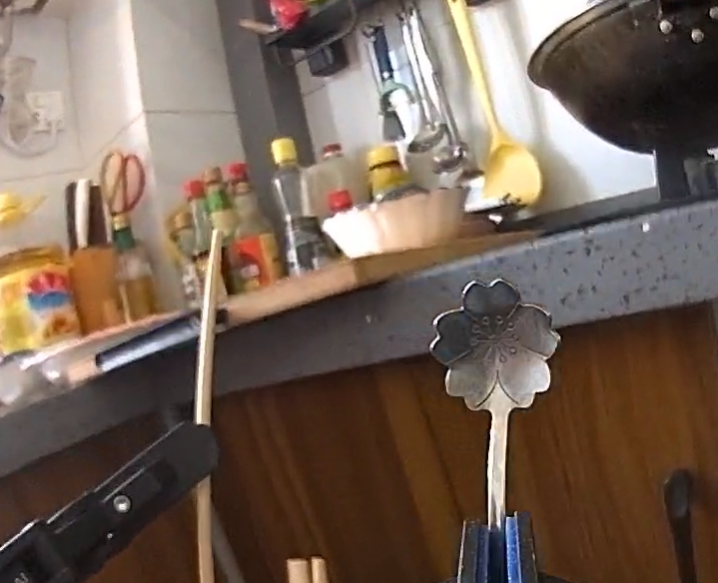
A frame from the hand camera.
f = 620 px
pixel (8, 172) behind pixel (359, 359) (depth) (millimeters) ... 620
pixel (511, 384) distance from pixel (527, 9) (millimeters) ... 887
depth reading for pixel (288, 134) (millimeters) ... 1099
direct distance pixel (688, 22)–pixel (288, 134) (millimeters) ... 824
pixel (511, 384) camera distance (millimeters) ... 126
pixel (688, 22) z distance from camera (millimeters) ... 359
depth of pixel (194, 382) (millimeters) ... 491
